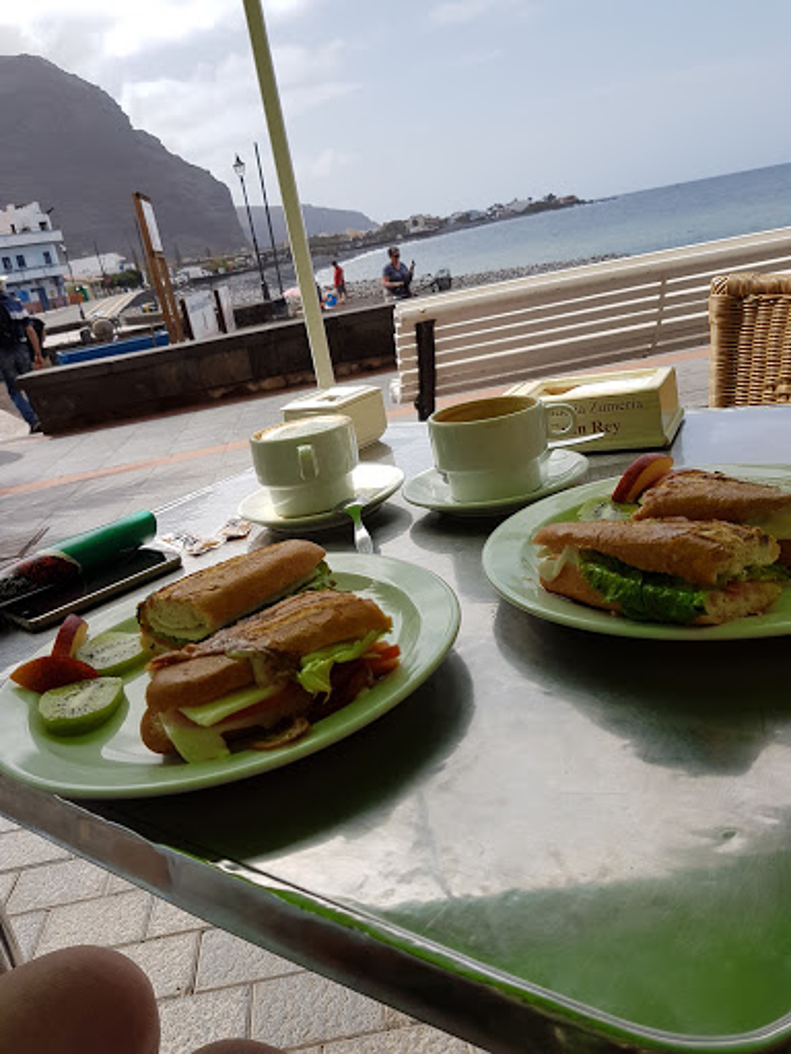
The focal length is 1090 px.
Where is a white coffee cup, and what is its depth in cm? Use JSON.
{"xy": [495, 445], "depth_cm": 80.1}
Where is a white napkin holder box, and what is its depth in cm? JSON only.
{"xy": [614, 406], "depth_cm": 95.3}
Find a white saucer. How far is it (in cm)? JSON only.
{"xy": [445, 503], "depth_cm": 83.6}
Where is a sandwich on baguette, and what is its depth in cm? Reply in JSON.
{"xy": [266, 674], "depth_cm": 55.1}
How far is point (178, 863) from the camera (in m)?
0.495
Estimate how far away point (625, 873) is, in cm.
45.6
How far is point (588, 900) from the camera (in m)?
0.448
